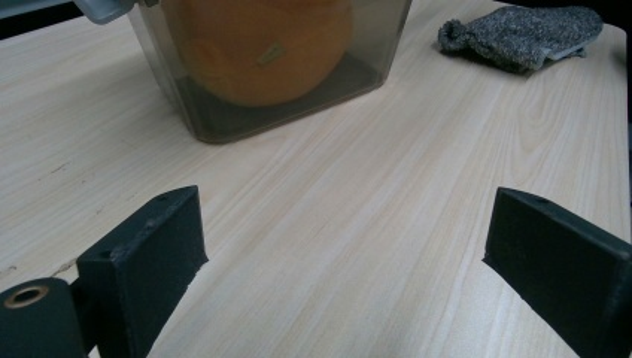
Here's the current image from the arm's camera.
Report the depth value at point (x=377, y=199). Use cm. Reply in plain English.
Point (x=377, y=199) sits about 21.5 cm away.

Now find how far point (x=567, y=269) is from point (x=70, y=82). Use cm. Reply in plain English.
Looks like 39.0 cm.

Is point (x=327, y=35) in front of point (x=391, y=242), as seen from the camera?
no

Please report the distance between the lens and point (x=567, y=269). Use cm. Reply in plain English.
Close to 6.2 cm.

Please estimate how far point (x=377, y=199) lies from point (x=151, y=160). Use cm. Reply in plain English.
~16.6 cm

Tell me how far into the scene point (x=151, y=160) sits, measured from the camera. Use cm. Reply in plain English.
23.6 cm from the camera.

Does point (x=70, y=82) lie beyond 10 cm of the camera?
yes

